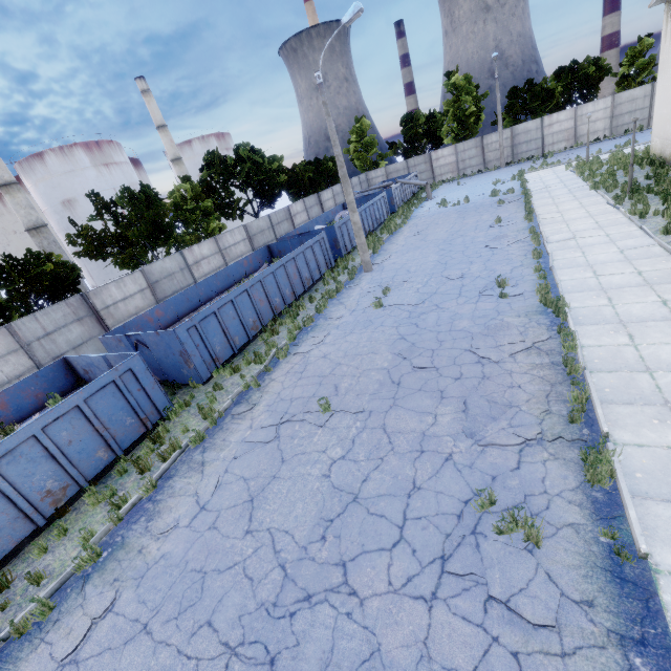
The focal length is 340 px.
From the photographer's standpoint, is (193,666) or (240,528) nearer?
(193,666)

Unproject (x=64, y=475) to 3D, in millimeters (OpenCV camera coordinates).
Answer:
(-6431, 3321, 7961)

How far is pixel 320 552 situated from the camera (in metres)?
5.38

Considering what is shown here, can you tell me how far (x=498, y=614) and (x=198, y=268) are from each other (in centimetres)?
2045

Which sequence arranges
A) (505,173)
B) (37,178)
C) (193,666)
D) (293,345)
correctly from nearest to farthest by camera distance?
(193,666), (293,345), (505,173), (37,178)

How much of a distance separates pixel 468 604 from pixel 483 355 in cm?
558

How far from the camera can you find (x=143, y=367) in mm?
9719

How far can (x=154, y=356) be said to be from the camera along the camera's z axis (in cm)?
1185

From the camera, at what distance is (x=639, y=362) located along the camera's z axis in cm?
691

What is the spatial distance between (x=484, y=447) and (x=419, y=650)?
329 cm

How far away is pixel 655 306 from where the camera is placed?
27.3ft

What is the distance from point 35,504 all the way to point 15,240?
315 feet

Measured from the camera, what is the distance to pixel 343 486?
20.8 ft

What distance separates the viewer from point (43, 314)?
13.4m

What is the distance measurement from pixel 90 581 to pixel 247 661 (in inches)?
149

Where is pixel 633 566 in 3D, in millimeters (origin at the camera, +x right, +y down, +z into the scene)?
(3636, 2818, 4090)

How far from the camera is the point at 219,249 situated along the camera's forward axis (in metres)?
21.6

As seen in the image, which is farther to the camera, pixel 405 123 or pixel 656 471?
pixel 405 123

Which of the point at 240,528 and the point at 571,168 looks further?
the point at 571,168

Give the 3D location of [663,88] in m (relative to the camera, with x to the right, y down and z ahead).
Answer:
(18.74, -14.12, 19.19)

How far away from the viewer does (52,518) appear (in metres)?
7.84

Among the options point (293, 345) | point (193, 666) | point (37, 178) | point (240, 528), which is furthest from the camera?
point (37, 178)

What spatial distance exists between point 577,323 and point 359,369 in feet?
19.1
